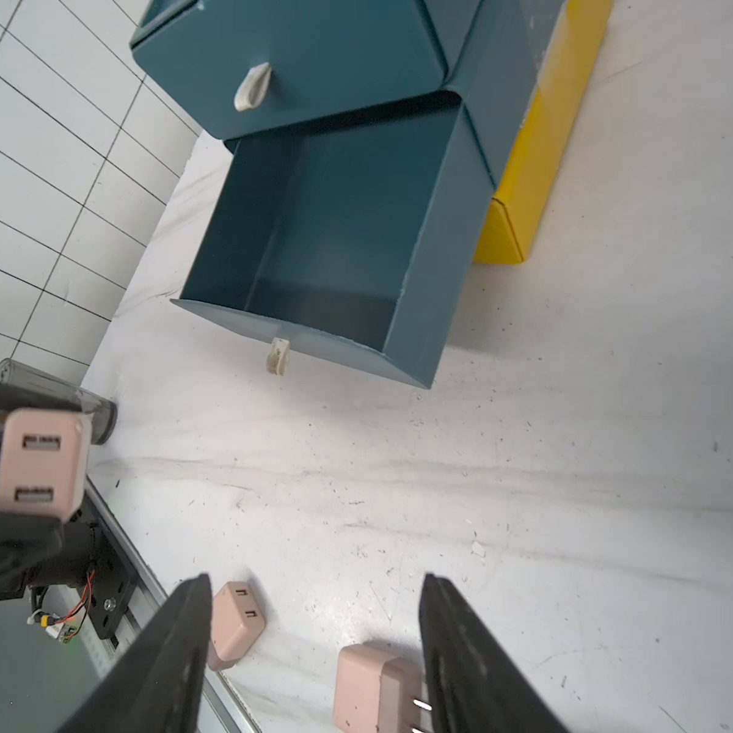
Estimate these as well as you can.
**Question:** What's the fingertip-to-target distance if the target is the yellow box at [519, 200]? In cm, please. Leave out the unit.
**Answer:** 25.9

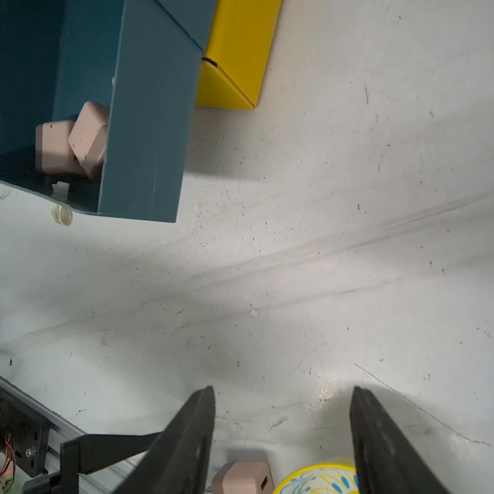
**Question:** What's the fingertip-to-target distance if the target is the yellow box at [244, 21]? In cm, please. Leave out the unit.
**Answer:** 25.7

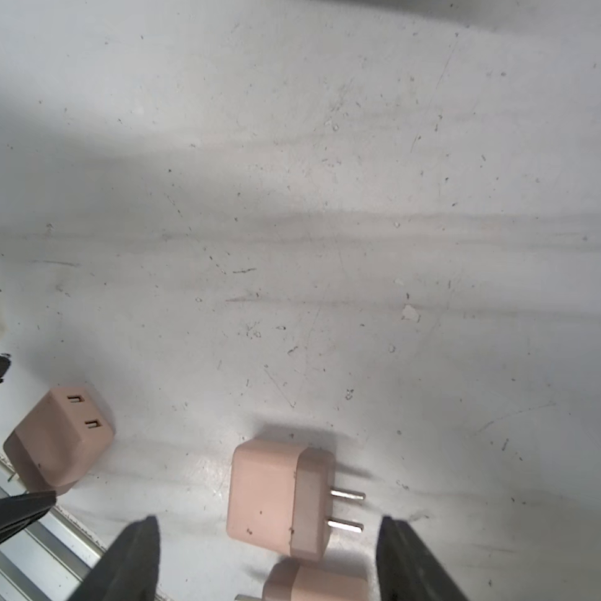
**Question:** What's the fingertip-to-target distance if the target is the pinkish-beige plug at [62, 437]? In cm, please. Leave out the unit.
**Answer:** 17.2

